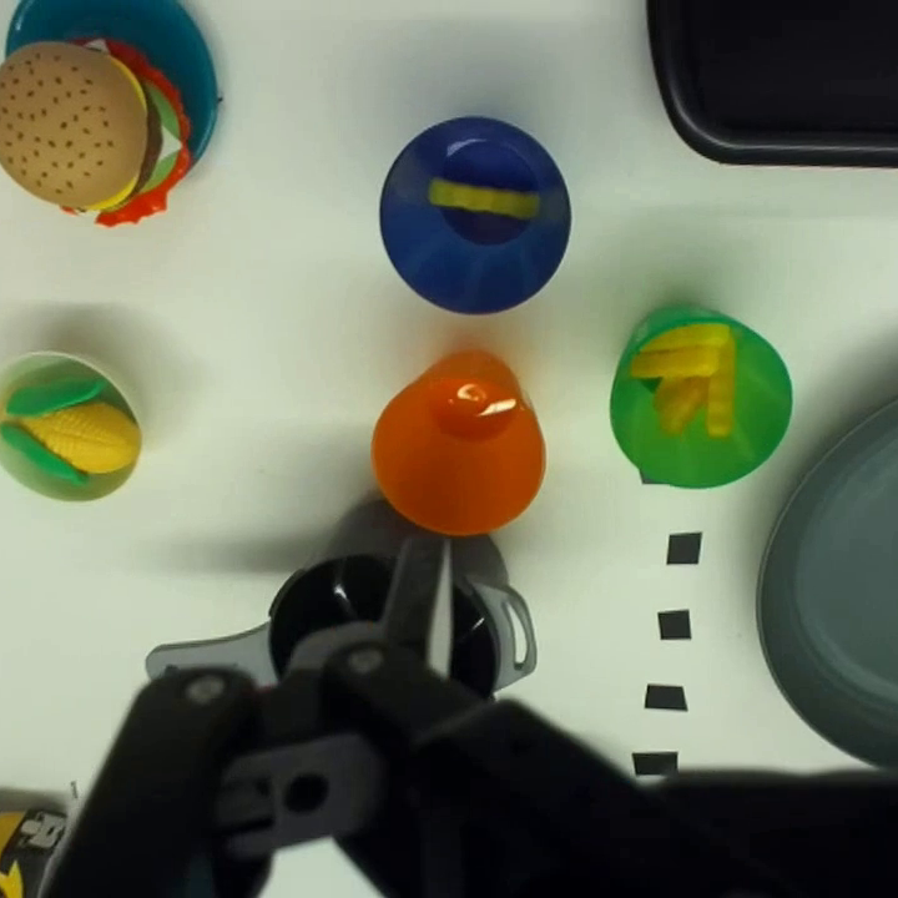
Q1. Before the grasp: does the green cup at [697, 457] fit within a 200 mm grip aperture?
A) No
B) Yes
A1. B

Q2. If I'm looking through this camera, how far away is the orange cup at [459, 467]?
A) 458 mm
B) 242 mm
C) 1639 mm
D) 866 mm
A2. A

Q3. What's the camera's distance to the green cup at [697, 457]?
A) 411 mm
B) 615 mm
C) 274 mm
D) 183 mm
A3. A

Q4. Judging by the image, how wide do you think the blue cup at [475, 273] is?
A) 193 mm
B) 297 mm
C) 81 mm
D) 125 mm
A4. C

